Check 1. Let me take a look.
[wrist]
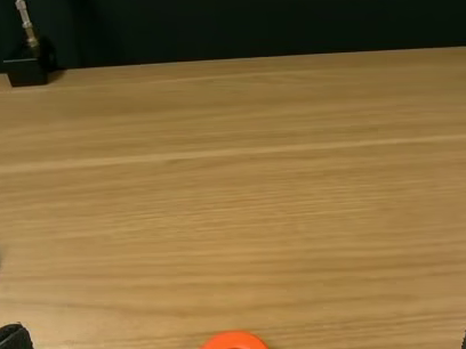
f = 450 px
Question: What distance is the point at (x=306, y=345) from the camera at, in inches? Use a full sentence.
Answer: Measured from the camera, the point at (x=306, y=345) is 9.8 inches away.

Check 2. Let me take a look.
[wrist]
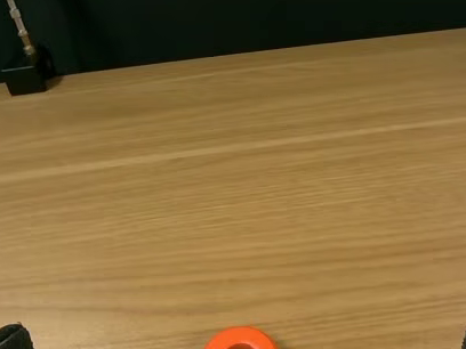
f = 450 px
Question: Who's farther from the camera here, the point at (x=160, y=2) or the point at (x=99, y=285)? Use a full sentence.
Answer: Of the point at (x=160, y=2) and the point at (x=99, y=285), the one sitting further away is the point at (x=160, y=2).

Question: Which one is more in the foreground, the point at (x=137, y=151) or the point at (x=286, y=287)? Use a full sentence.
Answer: For the point at (x=137, y=151) versus the point at (x=286, y=287), closer to the camera is the point at (x=286, y=287).

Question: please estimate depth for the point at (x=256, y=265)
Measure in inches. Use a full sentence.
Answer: Along the camera's viewing axis, the point at (x=256, y=265) is 11.7 inches out.

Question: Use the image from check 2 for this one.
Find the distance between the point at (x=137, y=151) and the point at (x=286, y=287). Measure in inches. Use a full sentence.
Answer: A string stretched from the point at (x=137, y=151) to the point at (x=286, y=287) would measure 8.5 inches.

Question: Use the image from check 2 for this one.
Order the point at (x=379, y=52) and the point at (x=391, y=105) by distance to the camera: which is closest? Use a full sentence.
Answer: For the point at (x=379, y=52) versus the point at (x=391, y=105), closer to the camera is the point at (x=391, y=105).

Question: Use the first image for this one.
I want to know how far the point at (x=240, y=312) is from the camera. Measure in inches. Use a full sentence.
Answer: Along the camera's viewing axis, the point at (x=240, y=312) is 10.6 inches out.

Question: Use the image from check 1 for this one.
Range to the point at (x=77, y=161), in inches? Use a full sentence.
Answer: The camera sees the point at (x=77, y=161) at a depth of 16.4 inches.

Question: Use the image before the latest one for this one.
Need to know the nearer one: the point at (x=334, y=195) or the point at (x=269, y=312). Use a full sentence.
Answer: Comparing the point at (x=334, y=195) and the point at (x=269, y=312), the smaller distance from the camera belongs to the point at (x=269, y=312).

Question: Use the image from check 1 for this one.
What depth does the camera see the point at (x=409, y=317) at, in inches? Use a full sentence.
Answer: From where the picture was taken, the point at (x=409, y=317) is about 10.2 inches away.

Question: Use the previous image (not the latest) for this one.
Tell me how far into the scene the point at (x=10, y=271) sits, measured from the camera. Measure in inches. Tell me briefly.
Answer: The scene depth at the point at (x=10, y=271) is 12.1 inches.

